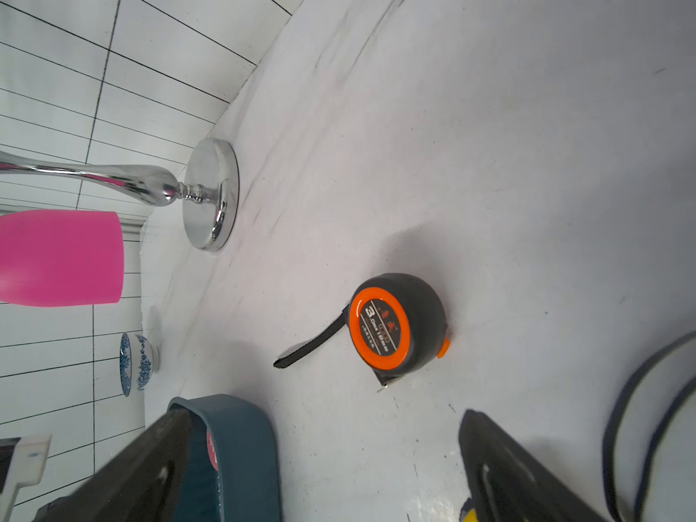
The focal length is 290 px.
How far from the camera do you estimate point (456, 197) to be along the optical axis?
0.595 ft

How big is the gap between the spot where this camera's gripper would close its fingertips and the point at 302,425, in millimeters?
202

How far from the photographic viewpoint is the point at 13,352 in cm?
54.6

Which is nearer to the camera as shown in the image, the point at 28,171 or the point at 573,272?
the point at 573,272

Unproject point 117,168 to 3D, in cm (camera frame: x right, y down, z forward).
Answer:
(-25.9, -9.7, 30.5)

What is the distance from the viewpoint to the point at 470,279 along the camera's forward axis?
17.5 cm

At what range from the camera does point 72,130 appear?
41.1 cm

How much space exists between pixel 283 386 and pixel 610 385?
0.246 meters

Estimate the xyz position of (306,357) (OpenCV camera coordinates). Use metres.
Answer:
(-0.040, 0.084, 0.268)

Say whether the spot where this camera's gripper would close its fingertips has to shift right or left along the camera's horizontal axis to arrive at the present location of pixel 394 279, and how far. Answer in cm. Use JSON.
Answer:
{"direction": "right", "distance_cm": 3.3}

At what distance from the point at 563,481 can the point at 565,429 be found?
0.075 ft

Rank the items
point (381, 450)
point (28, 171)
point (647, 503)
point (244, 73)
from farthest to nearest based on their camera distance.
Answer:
1. point (244, 73)
2. point (28, 171)
3. point (381, 450)
4. point (647, 503)

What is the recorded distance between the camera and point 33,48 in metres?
0.296

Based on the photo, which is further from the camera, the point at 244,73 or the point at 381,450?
the point at 244,73

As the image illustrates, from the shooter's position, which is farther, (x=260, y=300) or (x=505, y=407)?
(x=260, y=300)

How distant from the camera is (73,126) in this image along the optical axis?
405 mm

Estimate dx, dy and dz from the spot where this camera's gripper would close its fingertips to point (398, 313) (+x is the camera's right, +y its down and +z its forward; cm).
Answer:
(3.4, -2.4, 6.7)

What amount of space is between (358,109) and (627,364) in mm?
213

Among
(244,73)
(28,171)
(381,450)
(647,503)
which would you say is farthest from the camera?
(244,73)

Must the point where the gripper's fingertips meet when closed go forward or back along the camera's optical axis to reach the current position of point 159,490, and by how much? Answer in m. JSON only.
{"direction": "back", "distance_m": 0.019}

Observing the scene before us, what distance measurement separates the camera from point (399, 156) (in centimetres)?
20.8

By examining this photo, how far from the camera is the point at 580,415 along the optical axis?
0.142 meters

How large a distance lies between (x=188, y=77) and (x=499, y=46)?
0.375 m

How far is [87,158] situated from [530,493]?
678mm

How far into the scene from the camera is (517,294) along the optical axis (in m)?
0.159

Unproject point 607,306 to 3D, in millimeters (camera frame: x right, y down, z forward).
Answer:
(112, 19, 137)

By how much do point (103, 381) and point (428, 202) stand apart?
0.828 m
